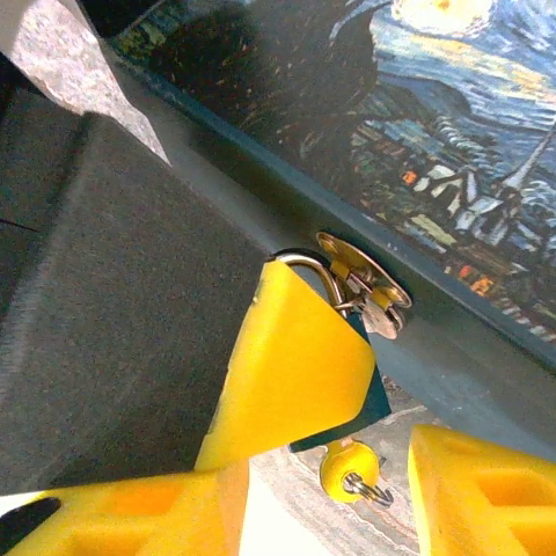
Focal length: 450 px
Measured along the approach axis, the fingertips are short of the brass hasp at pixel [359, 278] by 1.6 centimetres.
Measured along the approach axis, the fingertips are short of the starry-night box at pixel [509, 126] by 2.2 centimetres.
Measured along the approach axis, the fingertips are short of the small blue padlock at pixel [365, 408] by 0.8 centimetres.
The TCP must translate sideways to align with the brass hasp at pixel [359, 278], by 0.6 centimetres to the right.
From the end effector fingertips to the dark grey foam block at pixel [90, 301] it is 5.7 centimetres.
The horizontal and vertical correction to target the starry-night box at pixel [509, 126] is 3.5 centimetres to the right and 6.1 centimetres up.
